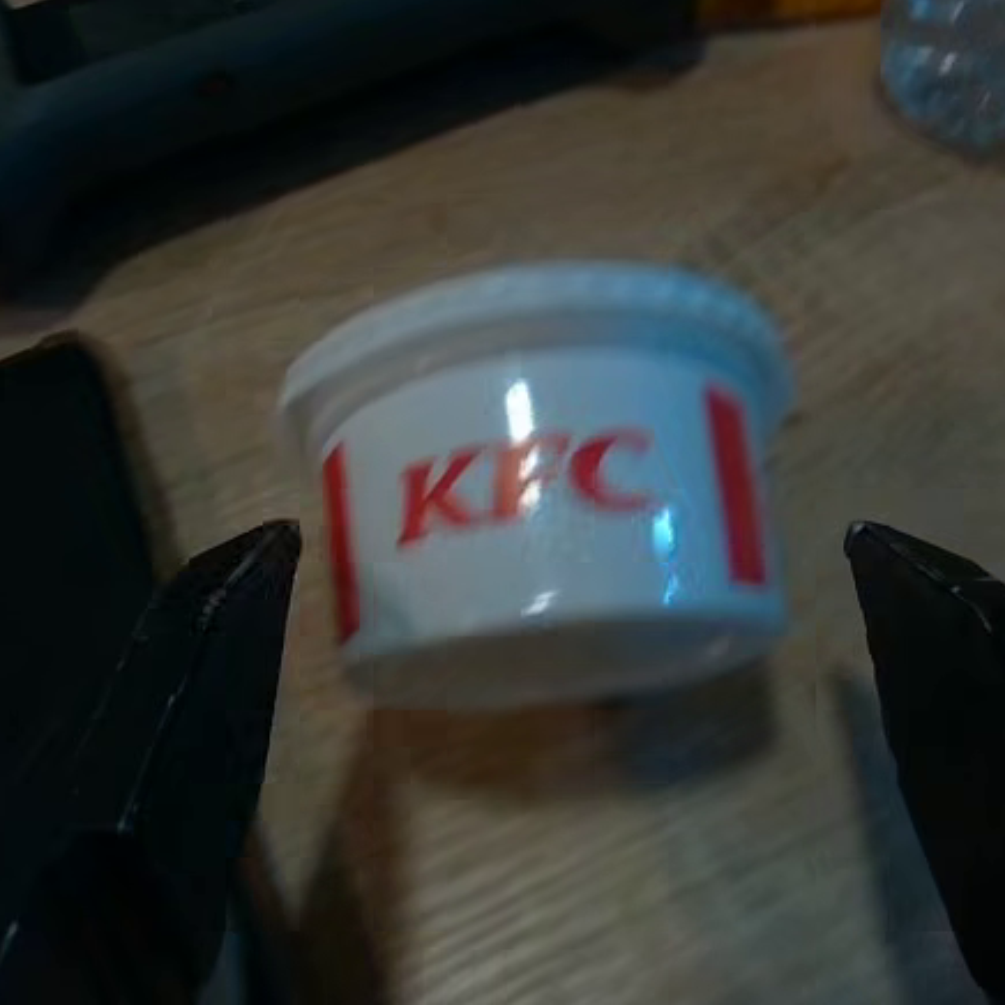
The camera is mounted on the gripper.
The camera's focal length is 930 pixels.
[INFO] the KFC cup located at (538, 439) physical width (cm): 5.3
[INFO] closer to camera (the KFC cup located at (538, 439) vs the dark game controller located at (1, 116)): KFC cup
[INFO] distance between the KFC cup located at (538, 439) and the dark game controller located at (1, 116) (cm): 14.9
